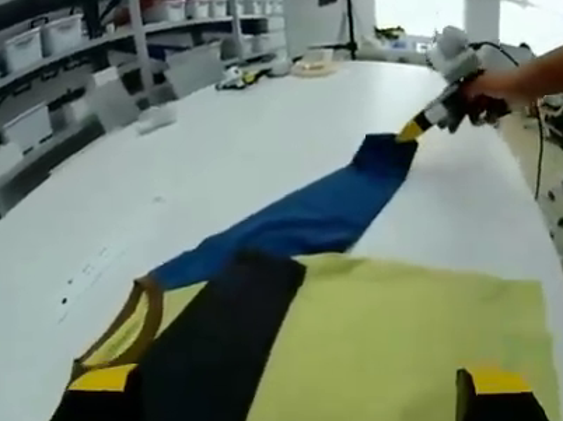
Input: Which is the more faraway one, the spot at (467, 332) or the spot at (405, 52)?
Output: the spot at (405, 52)
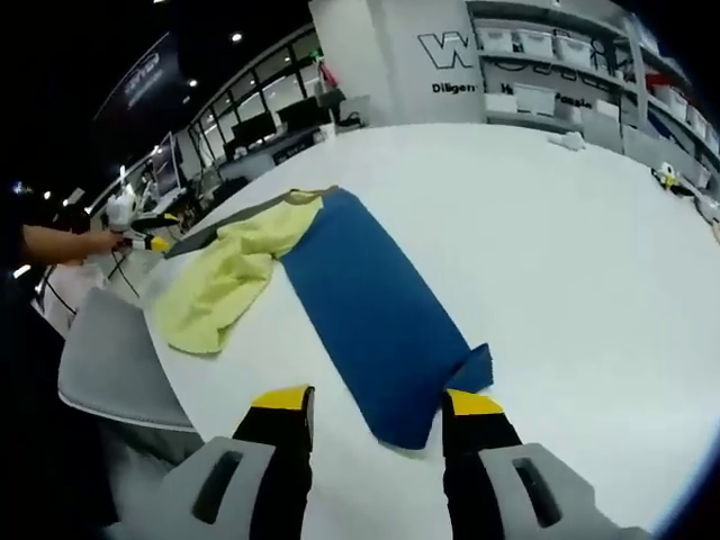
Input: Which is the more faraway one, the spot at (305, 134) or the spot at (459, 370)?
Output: the spot at (305, 134)
